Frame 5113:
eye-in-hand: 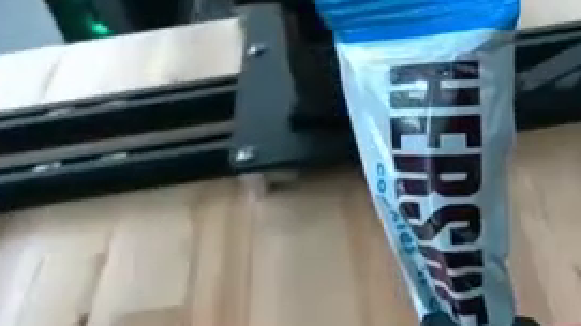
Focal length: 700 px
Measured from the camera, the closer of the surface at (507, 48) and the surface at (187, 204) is the surface at (507, 48).
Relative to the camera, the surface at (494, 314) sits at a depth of 9.5 cm.
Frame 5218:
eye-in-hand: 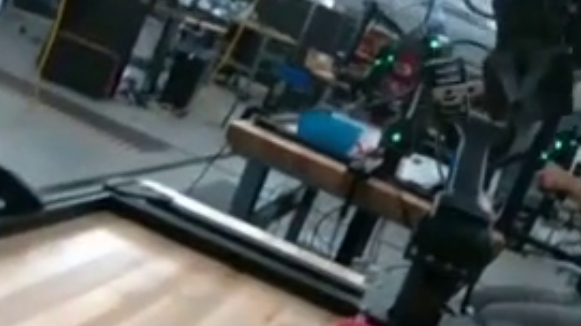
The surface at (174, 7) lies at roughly 559.4 cm from the camera.
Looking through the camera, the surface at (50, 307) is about 55.7 cm away.
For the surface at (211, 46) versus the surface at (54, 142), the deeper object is the surface at (211, 46).
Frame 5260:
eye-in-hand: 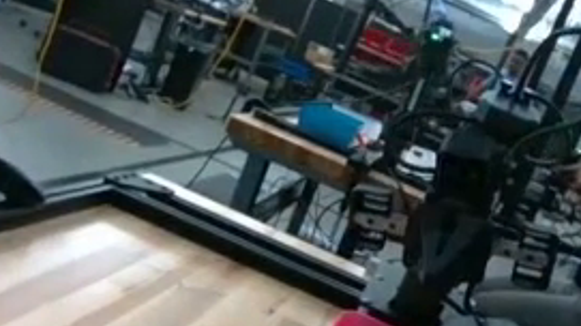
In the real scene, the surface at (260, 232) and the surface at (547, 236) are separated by 44.0 cm, point to point.
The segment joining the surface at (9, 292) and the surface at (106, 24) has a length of 525.4 cm.
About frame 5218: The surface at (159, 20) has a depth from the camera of 572.2 cm.
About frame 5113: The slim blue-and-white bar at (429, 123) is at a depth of 9.1 cm.
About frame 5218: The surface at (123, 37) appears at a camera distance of 558.1 cm.
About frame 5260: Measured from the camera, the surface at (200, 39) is 584.0 cm away.
